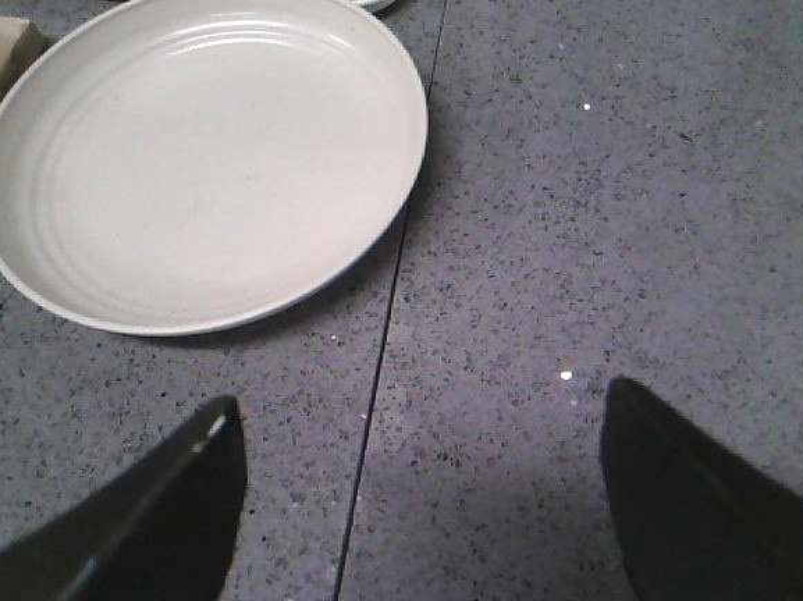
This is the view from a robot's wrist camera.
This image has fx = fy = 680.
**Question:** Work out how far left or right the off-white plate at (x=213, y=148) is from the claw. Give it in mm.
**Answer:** 100 mm to the left.

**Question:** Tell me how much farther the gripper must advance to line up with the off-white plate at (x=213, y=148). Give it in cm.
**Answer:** 23.0 cm.

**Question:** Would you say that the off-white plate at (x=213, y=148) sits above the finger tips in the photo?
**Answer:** Yes.

